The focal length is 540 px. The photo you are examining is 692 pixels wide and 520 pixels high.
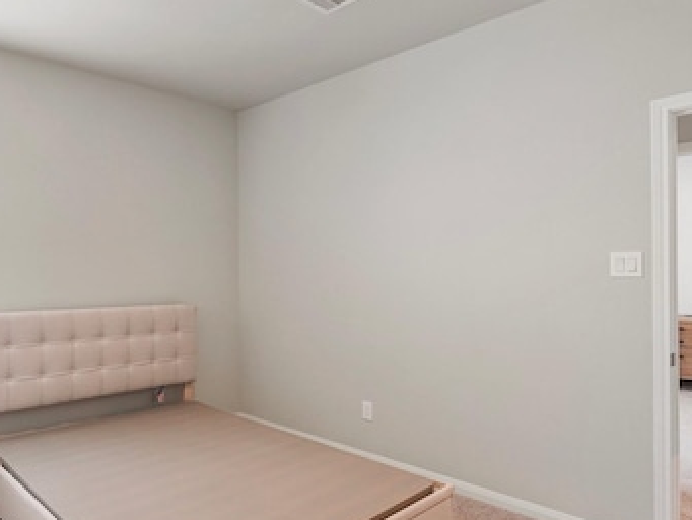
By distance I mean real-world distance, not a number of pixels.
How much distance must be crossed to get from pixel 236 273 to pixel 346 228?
117cm

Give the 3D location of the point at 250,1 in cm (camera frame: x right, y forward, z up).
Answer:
(-51, 277, 131)

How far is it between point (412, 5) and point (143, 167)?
206cm

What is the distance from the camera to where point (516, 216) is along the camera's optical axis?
3.18 metres

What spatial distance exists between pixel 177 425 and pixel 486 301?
6.48 feet

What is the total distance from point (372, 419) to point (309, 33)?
97.1 inches

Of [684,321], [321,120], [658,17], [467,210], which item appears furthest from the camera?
[684,321]

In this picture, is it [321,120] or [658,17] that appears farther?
[321,120]

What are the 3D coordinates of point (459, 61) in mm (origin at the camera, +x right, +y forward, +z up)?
(592, 3374, 1127)

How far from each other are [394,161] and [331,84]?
0.81 m

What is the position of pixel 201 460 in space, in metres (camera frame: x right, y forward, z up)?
(-0.76, 2.66, -1.03)

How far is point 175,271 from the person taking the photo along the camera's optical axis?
3976 mm

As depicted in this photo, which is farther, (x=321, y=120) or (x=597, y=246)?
(x=321, y=120)

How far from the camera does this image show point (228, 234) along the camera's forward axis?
14.6 ft

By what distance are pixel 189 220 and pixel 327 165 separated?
1.14 meters

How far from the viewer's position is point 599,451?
292 centimetres

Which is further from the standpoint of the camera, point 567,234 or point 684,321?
point 684,321

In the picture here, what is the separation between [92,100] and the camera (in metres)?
3.45

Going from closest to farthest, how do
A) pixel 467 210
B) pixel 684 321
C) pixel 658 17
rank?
pixel 658 17, pixel 467 210, pixel 684 321

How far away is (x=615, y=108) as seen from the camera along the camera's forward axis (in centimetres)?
292

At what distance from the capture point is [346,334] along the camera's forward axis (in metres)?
3.86

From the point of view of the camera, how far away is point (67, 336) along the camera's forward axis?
3.13 m

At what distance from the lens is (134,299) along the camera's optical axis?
12.0 ft
